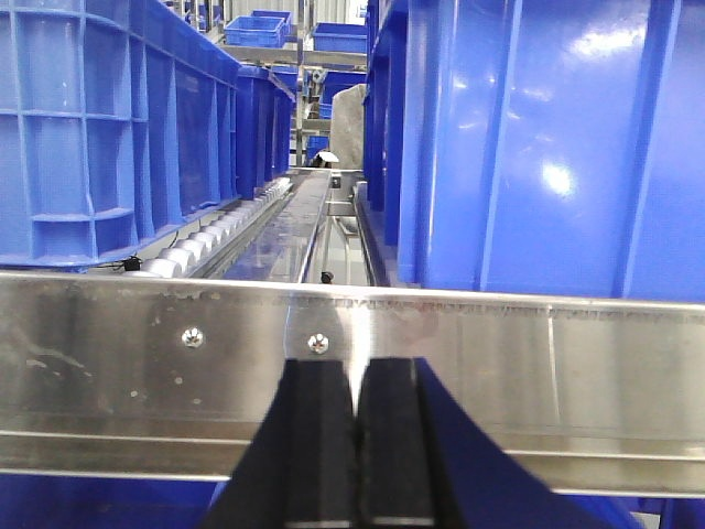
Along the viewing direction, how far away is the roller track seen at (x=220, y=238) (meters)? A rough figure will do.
0.49 meters
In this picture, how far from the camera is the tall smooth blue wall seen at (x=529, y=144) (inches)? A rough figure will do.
10 inches
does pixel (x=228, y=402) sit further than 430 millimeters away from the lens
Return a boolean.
false
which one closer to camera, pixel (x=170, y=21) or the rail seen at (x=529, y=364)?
the rail seen at (x=529, y=364)
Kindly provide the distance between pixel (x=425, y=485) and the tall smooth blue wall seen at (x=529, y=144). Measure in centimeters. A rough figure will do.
22 centimeters
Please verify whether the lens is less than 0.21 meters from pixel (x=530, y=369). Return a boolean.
false
